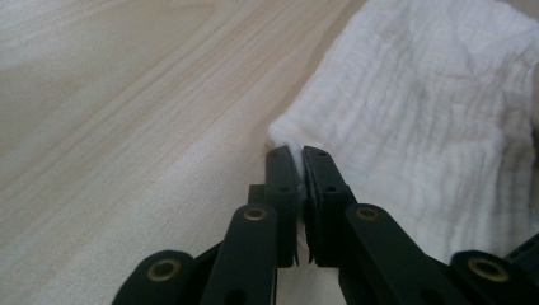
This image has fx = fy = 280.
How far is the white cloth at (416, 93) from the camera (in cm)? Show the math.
Real span ≈ 12.7 cm
Opposite edges: (337, 39), (530, 170)
Apparent span = sqrt((530 - 337)^2 + (170 - 39)^2) = 233 px
Depth = focal length * real span / apparent span = 280 * 12.7 / 233 = 15.3 cm
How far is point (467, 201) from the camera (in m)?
0.12
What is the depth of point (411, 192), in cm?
11.3
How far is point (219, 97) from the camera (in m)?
0.13
